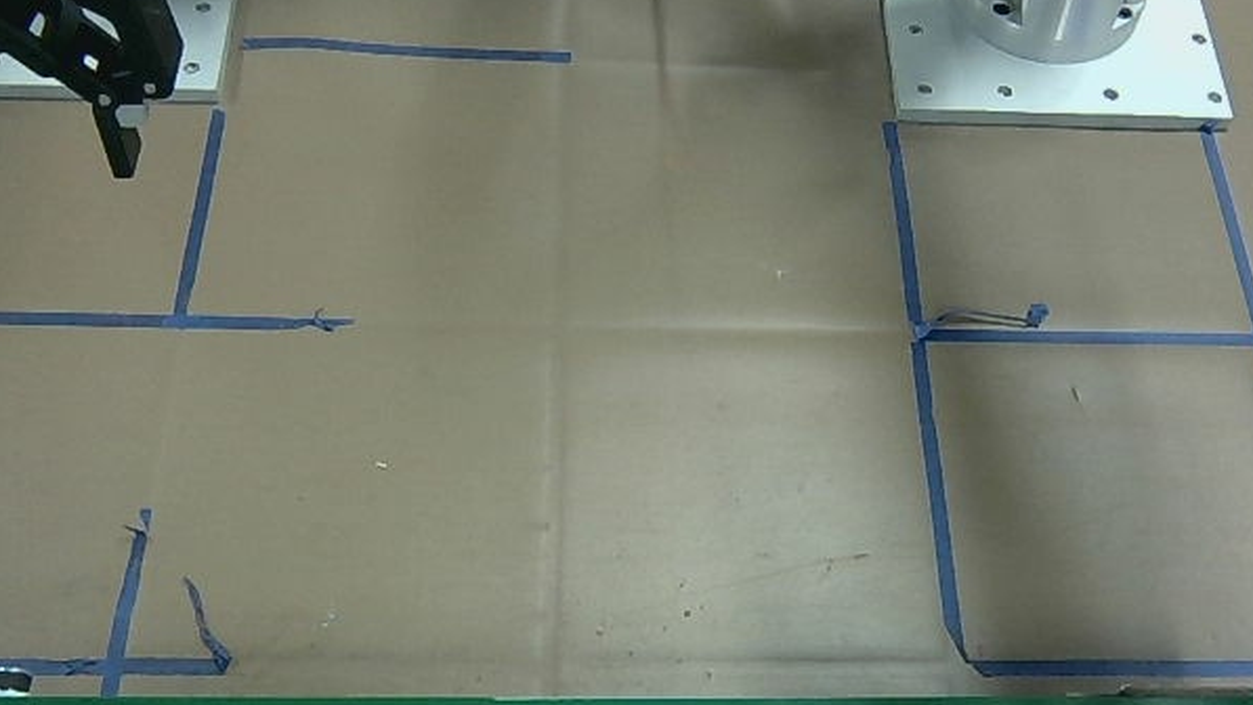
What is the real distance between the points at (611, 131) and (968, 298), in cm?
28.3
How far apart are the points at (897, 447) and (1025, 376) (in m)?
0.11
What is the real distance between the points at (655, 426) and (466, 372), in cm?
13.0
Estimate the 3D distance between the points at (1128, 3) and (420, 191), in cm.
54.5
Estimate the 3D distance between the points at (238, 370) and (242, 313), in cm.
4.4
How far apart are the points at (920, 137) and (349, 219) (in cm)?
41.8
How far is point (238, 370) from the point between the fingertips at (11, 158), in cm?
36.6
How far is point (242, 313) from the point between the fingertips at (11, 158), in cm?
38.2
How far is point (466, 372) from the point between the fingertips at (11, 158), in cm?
39.5
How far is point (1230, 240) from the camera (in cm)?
104.1
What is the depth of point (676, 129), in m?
1.07
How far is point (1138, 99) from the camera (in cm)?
108.9
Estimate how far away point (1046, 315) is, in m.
1.00
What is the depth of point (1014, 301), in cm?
99.8
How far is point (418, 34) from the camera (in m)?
1.10
